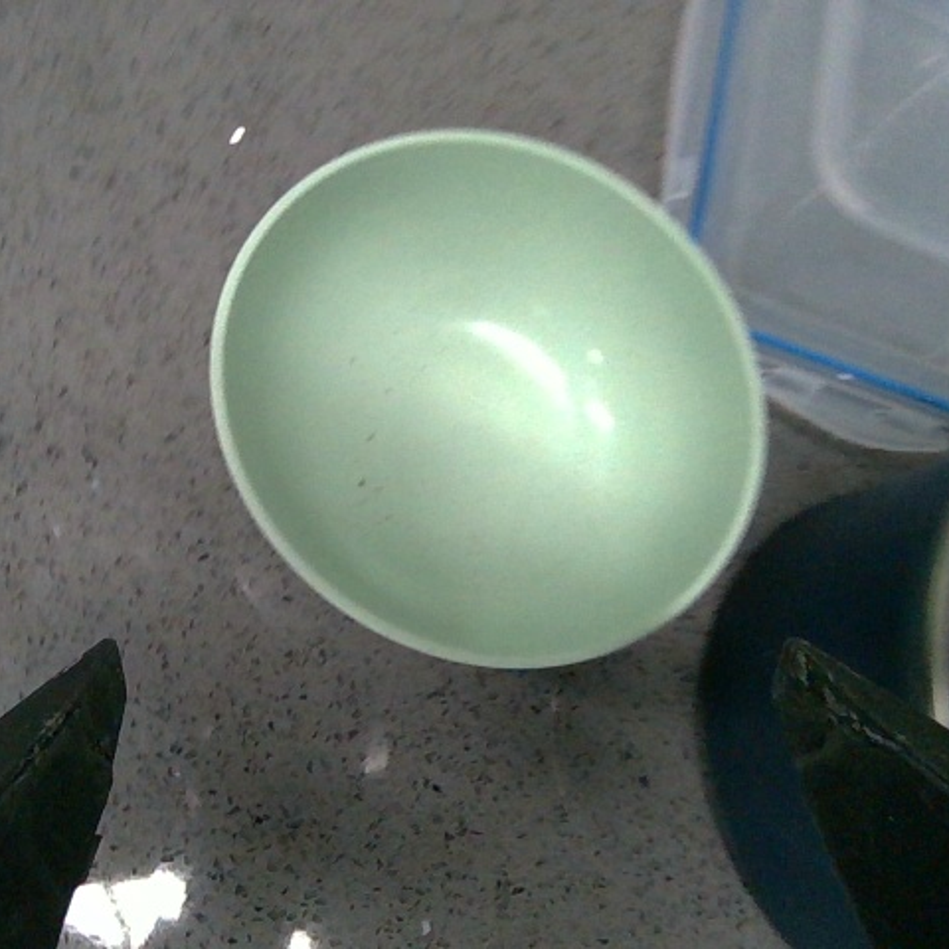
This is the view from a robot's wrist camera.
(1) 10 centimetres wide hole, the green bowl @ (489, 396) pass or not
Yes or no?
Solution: no
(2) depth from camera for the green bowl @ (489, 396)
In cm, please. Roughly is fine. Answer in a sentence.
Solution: From where the picture was taken, the green bowl @ (489, 396) is about 23 centimetres away.
